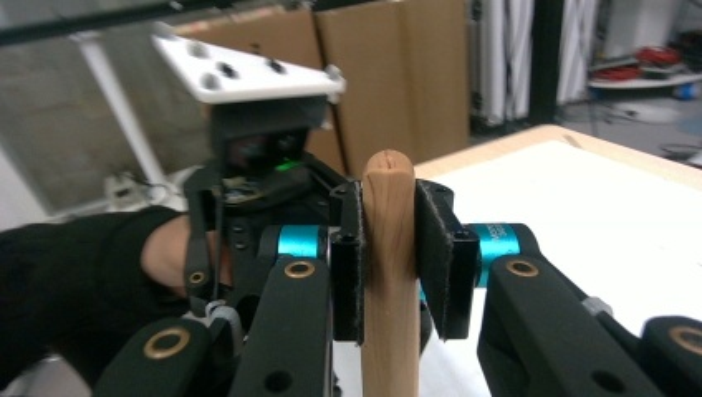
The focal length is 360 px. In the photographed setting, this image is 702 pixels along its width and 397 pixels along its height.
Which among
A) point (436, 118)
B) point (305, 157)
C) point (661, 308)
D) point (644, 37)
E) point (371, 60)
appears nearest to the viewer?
point (305, 157)

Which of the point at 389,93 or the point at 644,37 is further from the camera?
the point at 644,37

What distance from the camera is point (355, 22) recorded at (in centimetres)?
167.1

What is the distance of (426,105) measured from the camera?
76.00 inches

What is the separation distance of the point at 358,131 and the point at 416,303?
1.827 m

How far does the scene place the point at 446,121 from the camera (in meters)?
2.005

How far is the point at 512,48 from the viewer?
129.3cm

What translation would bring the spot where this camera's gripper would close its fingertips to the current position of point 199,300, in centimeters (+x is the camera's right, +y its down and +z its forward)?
(-6.8, 3.4, 2.8)

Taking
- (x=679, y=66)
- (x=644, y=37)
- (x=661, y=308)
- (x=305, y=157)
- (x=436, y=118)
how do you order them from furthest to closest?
(x=644, y=37)
(x=679, y=66)
(x=436, y=118)
(x=661, y=308)
(x=305, y=157)

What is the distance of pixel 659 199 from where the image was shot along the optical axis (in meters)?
0.444

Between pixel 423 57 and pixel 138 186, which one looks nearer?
pixel 423 57

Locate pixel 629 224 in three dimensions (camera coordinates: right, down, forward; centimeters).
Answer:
(32.4, 3.1, 41.4)

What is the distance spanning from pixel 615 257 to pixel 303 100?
376 millimetres

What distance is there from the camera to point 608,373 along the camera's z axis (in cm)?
4.6

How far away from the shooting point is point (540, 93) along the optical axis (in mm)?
1337

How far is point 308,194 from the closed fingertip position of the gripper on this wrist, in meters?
0.086

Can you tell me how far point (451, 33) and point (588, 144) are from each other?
1.415 meters

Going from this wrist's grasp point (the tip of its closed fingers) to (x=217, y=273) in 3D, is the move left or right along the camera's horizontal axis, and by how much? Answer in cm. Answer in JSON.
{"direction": "left", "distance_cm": 6.5}

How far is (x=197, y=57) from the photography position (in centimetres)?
16.3

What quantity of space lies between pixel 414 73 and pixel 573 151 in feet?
4.493

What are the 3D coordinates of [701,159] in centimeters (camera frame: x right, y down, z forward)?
(138.0, -15.1, 141.0)

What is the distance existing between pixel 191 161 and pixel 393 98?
1.351m

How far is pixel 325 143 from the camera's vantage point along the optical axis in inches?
76.56

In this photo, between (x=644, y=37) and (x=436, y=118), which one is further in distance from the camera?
(x=644, y=37)

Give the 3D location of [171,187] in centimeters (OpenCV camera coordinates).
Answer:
(-108.1, -6.1, 215.8)

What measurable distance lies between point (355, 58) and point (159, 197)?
1.378 metres

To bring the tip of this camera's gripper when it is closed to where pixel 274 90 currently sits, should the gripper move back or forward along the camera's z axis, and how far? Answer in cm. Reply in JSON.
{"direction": "forward", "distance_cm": 4.9}
